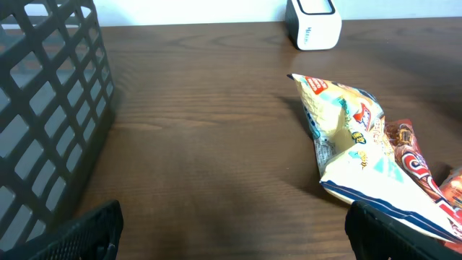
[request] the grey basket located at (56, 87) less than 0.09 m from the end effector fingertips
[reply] no
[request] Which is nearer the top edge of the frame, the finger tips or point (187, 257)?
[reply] the finger tips
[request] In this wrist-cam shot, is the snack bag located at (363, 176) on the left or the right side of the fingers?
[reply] right
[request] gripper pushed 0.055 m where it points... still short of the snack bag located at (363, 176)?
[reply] yes
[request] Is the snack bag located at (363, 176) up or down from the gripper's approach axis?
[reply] down
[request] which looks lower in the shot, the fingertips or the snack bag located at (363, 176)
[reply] the fingertips
